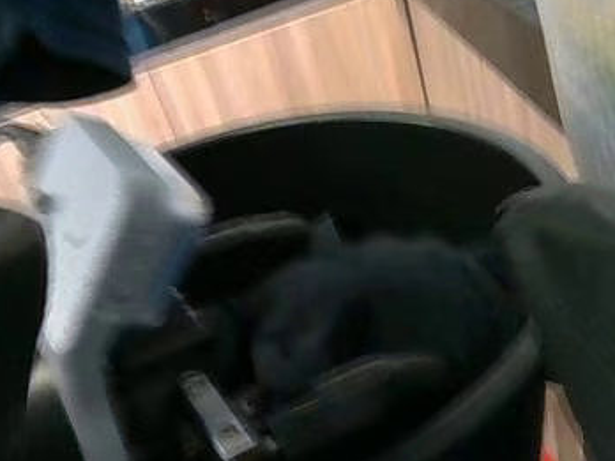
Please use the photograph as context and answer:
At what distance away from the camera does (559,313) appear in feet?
0.294

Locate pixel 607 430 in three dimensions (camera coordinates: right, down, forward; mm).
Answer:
(33, 22, 81)

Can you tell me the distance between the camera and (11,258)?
0.252 ft

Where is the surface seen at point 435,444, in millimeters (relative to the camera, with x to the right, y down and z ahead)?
(35, 59, 200)

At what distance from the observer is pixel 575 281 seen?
0.281ft

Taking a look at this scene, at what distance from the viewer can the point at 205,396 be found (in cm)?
26.3

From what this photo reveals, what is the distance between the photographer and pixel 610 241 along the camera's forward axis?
0.079 metres

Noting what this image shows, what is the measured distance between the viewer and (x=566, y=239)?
0.288 ft

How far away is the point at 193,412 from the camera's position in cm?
25.8

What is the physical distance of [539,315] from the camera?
0.310 feet

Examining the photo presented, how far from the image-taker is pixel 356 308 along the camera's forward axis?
296mm
